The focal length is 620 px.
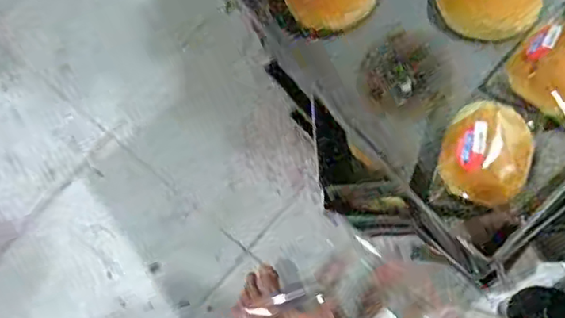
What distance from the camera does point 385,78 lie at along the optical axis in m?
0.652

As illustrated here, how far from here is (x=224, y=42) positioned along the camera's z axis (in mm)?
1118

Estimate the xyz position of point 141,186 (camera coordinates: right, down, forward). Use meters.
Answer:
(-0.230, 0.052, 1.097)

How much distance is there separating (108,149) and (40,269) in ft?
0.747

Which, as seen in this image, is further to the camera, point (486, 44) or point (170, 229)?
point (170, 229)

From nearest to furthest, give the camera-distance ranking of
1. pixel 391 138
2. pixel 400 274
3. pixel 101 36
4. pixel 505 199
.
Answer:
pixel 505 199 < pixel 391 138 < pixel 400 274 < pixel 101 36

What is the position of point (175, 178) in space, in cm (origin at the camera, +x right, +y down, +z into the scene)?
(-17.3, 3.6, 109.1)

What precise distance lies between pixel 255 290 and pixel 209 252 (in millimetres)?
128

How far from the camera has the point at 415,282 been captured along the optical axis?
0.929m

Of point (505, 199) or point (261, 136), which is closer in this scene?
point (505, 199)

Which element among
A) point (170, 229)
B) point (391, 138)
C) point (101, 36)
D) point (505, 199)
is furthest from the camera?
point (101, 36)

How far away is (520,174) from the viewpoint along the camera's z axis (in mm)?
553

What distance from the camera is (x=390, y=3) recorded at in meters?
0.669

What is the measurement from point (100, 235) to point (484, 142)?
0.721m

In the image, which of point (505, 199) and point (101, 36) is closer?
point (505, 199)

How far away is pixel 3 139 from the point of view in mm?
1173

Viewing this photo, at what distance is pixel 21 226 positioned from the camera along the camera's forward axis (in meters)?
1.084

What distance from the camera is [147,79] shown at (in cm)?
116.2

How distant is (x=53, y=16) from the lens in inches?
49.94

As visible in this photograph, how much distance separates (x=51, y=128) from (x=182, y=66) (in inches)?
9.96

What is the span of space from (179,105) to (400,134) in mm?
584

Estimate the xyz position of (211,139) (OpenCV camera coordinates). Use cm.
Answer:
(-11.2, -2.8, 109.3)

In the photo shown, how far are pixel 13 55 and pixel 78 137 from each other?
0.732 feet
